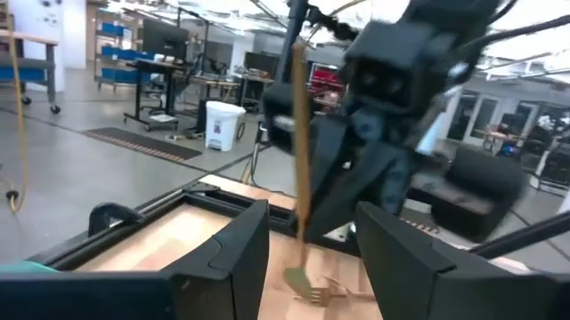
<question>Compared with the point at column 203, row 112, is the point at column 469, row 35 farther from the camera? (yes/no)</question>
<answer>no</answer>
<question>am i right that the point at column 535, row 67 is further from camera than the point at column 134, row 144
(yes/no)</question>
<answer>yes</answer>
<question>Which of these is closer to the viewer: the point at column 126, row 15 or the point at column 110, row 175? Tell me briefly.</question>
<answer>the point at column 110, row 175</answer>
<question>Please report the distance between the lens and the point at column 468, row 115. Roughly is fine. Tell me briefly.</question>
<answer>Roughly 16 feet.</answer>
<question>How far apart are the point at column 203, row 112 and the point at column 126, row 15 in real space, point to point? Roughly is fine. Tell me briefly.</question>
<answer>Best guess: 8 feet.</answer>
